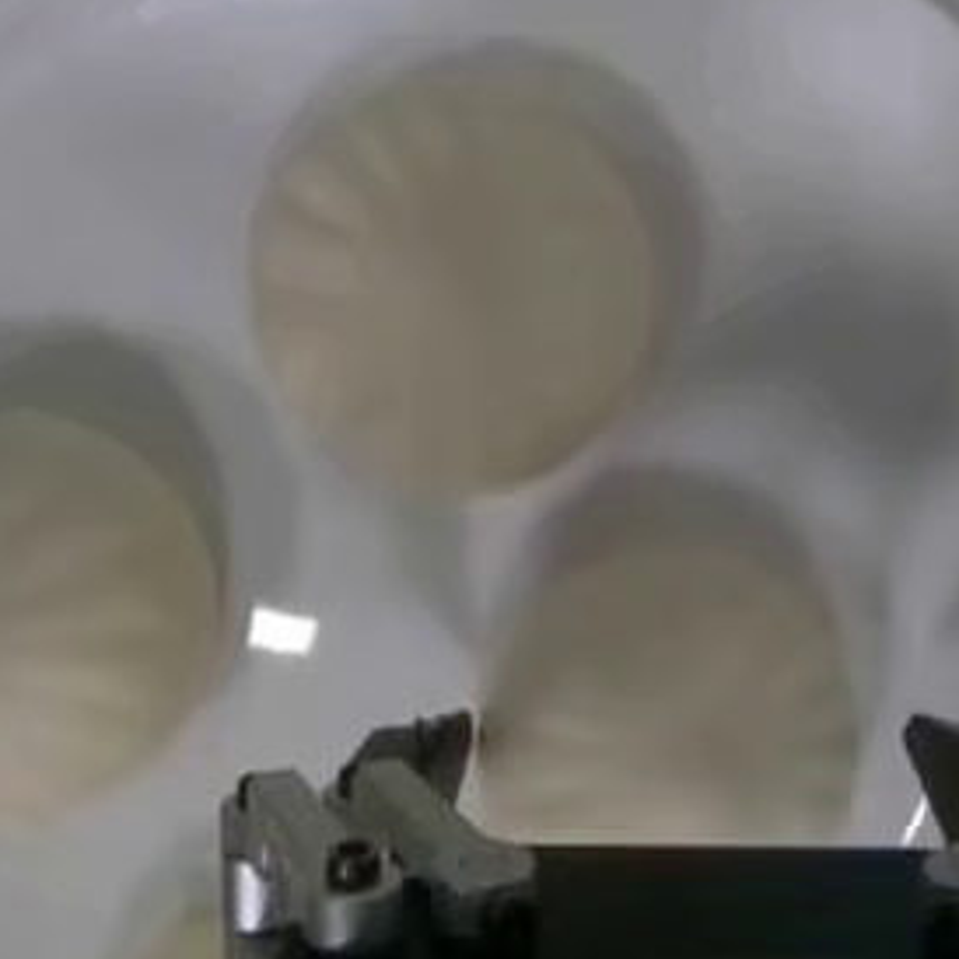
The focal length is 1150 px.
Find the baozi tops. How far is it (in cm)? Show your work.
Location: (463, 267)
Edge pixels: (360, 101), (545, 470)
Span in pixels = √((545 - 360)² + (470 - 101)²) = 413 px
Actual span ≈ 8.4 cm
Distance = focal length · actual span / span in pixels = 1150 · 8.4 / 413 = 23.4 cm
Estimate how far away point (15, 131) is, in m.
0.223
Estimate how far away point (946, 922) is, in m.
0.151
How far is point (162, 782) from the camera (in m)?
0.246
